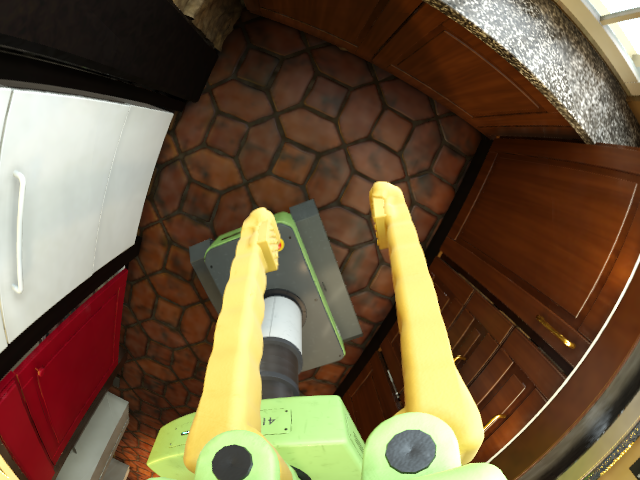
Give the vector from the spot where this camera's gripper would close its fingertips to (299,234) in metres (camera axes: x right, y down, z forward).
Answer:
(-0.072, -0.005, 0.836)

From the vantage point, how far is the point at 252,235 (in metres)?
0.149

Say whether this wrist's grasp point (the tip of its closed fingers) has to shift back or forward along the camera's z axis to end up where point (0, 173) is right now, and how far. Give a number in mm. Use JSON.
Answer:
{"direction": "forward", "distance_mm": 96}

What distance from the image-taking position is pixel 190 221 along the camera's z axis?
111.4cm

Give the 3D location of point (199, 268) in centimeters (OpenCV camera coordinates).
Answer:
(-44.1, 10.4, 102.2)

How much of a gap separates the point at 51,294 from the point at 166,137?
0.726m

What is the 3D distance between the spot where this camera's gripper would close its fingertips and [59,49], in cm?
50.5

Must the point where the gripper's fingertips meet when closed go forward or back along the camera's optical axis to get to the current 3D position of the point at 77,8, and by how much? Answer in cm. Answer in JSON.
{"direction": "forward", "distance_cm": 7.2}

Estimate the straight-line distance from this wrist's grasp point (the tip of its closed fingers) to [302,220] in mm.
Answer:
826

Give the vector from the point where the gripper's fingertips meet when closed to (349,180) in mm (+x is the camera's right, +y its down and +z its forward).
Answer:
(111, -213, 940)

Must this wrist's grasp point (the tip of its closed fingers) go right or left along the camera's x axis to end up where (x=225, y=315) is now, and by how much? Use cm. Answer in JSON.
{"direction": "left", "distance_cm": 3.4}

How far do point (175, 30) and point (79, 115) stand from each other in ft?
1.096

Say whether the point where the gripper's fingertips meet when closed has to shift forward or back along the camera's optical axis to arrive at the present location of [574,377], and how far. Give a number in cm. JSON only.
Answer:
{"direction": "forward", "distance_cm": 17.3}

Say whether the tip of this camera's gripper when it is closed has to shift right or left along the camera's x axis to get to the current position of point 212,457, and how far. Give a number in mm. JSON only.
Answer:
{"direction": "left", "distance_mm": 24}

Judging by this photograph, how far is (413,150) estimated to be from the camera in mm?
1089

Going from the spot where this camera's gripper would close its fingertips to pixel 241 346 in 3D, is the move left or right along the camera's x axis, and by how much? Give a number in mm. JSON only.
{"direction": "left", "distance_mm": 25}

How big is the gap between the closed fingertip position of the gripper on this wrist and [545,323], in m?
0.577

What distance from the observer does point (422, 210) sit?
1168 mm

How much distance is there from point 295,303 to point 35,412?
3.073 ft

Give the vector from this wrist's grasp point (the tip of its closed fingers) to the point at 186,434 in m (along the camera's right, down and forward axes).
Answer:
(-0.225, 0.339, 0.213)
